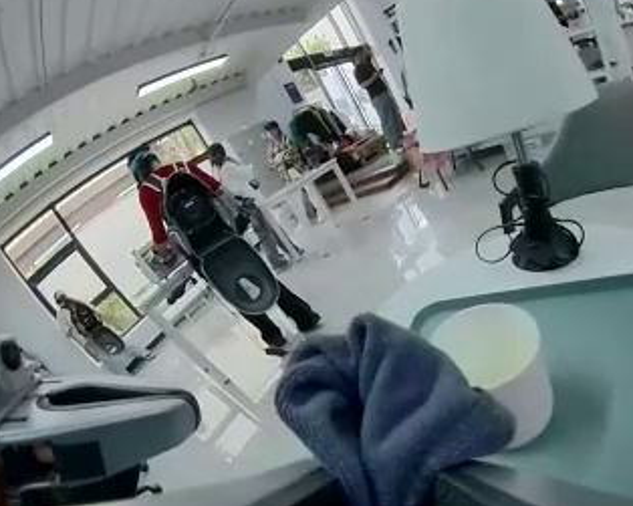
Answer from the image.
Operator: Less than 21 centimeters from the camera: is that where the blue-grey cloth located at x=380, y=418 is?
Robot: Yes.
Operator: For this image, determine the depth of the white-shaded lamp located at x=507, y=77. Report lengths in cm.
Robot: Approximately 22.5 centimeters.
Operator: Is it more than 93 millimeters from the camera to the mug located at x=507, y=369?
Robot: Yes.
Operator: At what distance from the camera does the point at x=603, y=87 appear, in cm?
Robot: Approximately 49.5 centimeters.
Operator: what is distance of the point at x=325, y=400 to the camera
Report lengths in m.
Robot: Approximately 0.096 meters.
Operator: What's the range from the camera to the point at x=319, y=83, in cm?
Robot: Approximately 510.9 centimeters.
